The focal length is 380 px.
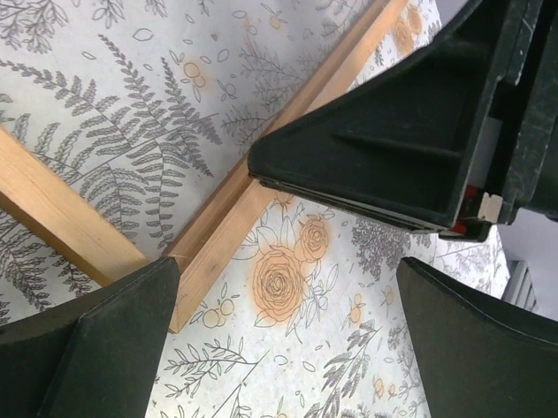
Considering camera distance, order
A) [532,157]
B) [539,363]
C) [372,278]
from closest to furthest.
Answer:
[539,363]
[532,157]
[372,278]

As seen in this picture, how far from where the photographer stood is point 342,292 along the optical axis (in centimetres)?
26.0

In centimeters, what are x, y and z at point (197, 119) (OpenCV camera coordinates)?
(-4.1, -4.5, 19.5)

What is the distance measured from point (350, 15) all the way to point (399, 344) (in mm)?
268

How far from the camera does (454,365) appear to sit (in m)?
0.096

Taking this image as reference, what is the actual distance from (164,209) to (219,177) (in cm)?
3.6

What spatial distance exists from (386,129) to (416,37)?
0.981 ft

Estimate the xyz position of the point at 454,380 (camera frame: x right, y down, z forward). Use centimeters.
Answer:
(4.6, 4.5, 9.6)

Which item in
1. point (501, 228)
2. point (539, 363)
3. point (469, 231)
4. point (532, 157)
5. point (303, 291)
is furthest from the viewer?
point (501, 228)

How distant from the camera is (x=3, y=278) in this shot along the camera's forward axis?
0.134 m

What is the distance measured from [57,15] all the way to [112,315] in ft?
0.422

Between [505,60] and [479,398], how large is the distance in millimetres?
104

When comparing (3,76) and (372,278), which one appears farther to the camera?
(372,278)

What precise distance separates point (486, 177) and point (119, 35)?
166mm

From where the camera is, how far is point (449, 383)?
0.099 meters

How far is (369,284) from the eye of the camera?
28.2cm

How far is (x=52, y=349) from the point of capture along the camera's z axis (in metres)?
0.073

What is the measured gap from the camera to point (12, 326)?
81mm

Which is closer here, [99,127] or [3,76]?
[3,76]

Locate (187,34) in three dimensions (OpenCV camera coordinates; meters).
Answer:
(-0.046, -0.089, 0.196)

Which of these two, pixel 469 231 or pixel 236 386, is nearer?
pixel 469 231

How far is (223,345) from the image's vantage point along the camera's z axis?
0.191 m

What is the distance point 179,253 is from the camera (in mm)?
175
